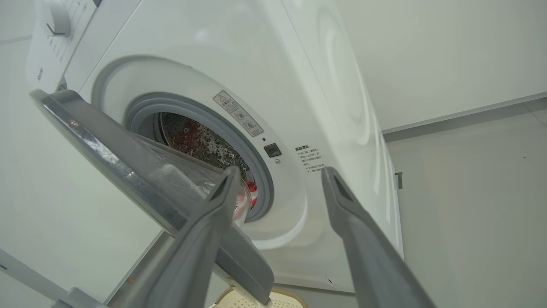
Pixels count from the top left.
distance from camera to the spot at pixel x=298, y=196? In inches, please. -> 12.9in
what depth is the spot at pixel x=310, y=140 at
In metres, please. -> 0.243m
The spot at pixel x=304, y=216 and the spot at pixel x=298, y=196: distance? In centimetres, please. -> 4.3cm
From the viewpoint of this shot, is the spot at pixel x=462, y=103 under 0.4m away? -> No
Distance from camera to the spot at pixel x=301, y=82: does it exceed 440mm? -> No
